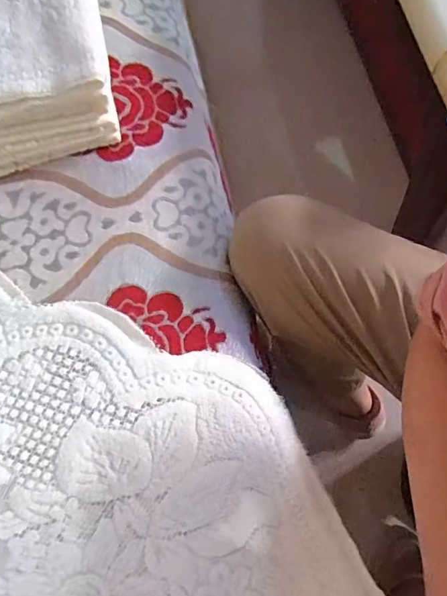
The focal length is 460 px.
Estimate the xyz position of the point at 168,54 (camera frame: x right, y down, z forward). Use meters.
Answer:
(-0.060, -0.292, 0.604)

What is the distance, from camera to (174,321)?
0.47m

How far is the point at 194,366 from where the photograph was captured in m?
0.44

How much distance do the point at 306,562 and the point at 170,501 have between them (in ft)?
0.42

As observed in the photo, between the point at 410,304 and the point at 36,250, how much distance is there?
1.242 ft

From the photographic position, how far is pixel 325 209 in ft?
1.47

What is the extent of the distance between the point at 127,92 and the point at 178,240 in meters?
0.20

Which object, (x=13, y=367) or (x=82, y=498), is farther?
(x=13, y=367)

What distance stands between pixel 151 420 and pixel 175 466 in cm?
4.7

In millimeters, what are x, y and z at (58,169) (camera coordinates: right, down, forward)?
(-170, -134, 543)

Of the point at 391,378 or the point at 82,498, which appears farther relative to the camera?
the point at 391,378

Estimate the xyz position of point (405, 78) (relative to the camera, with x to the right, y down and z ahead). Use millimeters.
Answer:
(264, -309, 652)

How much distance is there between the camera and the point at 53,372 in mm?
457

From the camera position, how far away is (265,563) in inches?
14.77

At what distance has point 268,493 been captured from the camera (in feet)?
1.32

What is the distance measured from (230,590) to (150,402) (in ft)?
0.56

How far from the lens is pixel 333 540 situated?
38.8cm

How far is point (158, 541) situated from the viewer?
0.38m

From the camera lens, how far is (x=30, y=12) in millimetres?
522

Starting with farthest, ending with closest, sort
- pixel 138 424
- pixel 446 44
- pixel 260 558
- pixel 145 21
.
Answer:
1. pixel 145 21
2. pixel 446 44
3. pixel 138 424
4. pixel 260 558

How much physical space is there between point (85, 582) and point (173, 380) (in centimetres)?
17.7

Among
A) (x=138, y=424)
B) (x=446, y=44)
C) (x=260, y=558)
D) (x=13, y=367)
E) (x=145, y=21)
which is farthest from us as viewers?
(x=145, y=21)

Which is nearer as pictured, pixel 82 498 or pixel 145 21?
pixel 82 498
